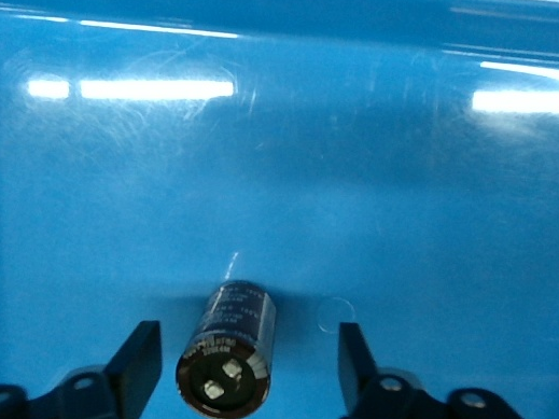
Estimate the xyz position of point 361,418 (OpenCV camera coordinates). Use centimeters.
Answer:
(1.8, 4.6, 9.4)

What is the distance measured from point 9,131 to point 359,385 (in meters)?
0.156

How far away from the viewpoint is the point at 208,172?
0.531ft

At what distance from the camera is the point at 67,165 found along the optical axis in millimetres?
162

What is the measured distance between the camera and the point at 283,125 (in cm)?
15.7

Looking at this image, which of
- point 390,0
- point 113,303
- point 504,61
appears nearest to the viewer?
point 390,0

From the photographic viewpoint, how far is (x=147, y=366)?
143mm

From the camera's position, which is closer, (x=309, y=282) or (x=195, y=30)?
(x=195, y=30)

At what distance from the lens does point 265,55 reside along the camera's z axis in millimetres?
152

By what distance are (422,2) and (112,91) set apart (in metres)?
0.114

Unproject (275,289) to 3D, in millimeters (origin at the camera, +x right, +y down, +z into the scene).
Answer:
(-2, 33, 172)

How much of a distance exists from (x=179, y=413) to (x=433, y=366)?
0.370ft

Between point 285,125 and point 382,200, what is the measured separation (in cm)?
4.8

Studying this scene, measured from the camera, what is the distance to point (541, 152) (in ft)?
0.518

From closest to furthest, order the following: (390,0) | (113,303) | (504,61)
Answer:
(390,0)
(504,61)
(113,303)

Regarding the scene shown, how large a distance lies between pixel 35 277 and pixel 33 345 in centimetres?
3.2

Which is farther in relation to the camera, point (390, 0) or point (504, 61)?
point (504, 61)

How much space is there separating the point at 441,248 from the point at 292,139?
7.3 cm

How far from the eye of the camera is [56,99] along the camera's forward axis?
156 millimetres

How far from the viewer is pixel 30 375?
0.602 ft

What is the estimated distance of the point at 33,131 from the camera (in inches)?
6.28

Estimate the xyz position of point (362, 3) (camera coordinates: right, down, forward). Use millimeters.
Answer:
(27, -67, 133)

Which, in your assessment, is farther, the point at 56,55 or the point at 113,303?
the point at 113,303
